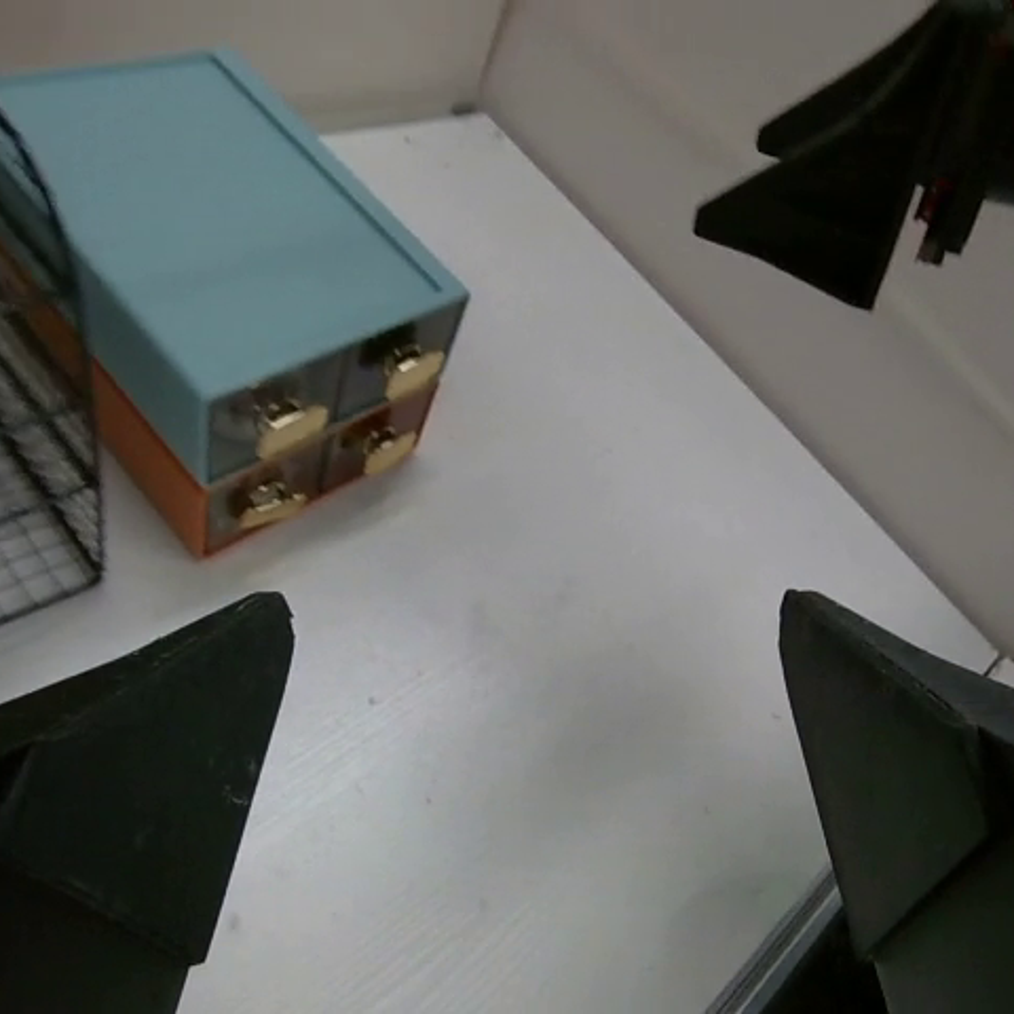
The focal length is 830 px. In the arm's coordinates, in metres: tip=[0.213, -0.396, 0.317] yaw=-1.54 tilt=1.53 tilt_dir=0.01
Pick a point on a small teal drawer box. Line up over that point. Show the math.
Small teal drawer box: pixel (263, 305)
Where the gripper would land: (316, 928)
Error right in the picture ≈ -0.085 m
Error up in the picture ≈ 0.249 m
Picture right, in the arm's axes = (cos(yaw), sin(yaw)) = (cos(-1.54), sin(-1.54)) = (0.031, -1.000)
Picture up, in the arm's axes = (-sin(yaw), cos(yaw)) = (1.000, 0.031)
Move = error right * picture right + error up * picture up = -0.085 * (0.031, -1.000) + 0.249 * (1.000, 0.031) = (0.246, 0.093) m
Target = tip + move = (0.213, -0.396) + (0.246, 0.093) = (0.459, -0.303) m
Length of the move = sqrt(0.246^2 + 0.093^2) = 0.263 m
Lined up to begin with (within 0.02 m)? 0.263 >= 0.02, so no
